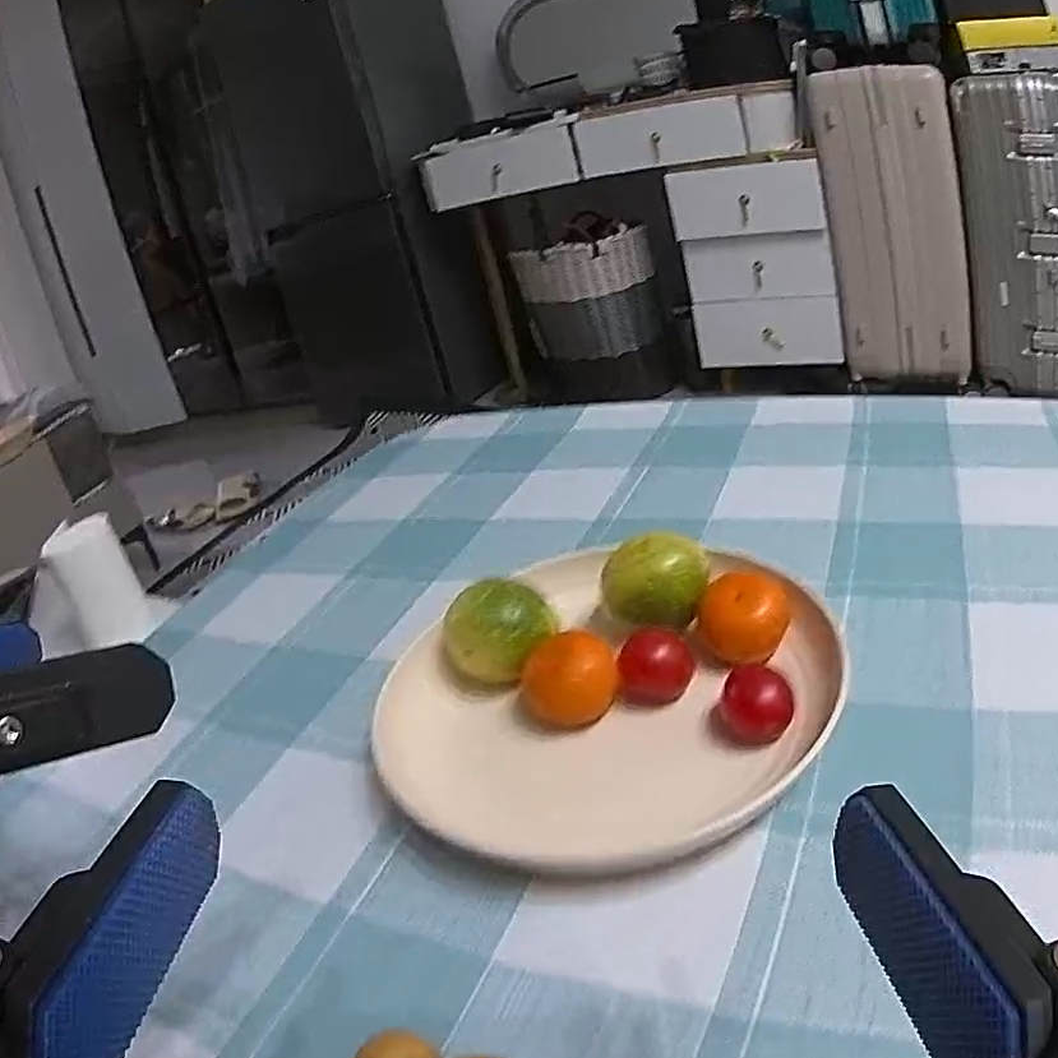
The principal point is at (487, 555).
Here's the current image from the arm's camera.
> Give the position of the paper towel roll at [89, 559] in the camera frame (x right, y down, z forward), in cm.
(-39.6, -2.1, 63.3)
